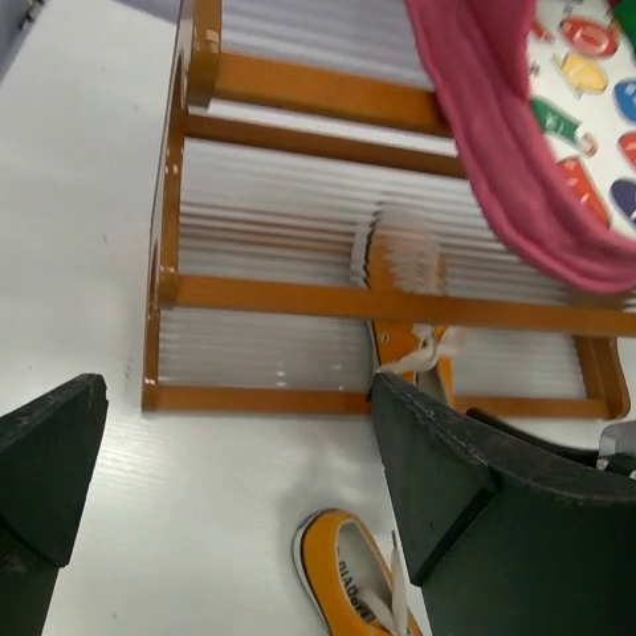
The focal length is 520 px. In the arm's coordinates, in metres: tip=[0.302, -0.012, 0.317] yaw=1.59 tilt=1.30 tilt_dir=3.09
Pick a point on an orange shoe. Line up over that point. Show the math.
Orange shoe: pixel (343, 570)
Spot straight below the gripper: (157, 486)
Error right in the image ≈ 0.141 m
Error up in the image ≈ -0.063 m
Image right, in the arm's axes = (cos(yaw), sin(yaw)) = (cos(1.59), sin(1.59)) = (-0.019, 1.000)
Image up, in the arm's axes = (-sin(yaw), cos(yaw)) = (-1.000, -0.019)
Move = error right × image right + error up × image up = 0.141 × (-0.019, 1.000) + (-0.063) × (-1.000, -0.019) = (0.060, 0.142) m
Goal = tip + move = (0.302, -0.012) + (0.060, 0.142) = (0.362, 0.130) m
Distance to move = √(0.060² + 0.142²) = 0.154 m
Already lined up (within 0.02 m)? 0.154 ≥ 0.02, so no
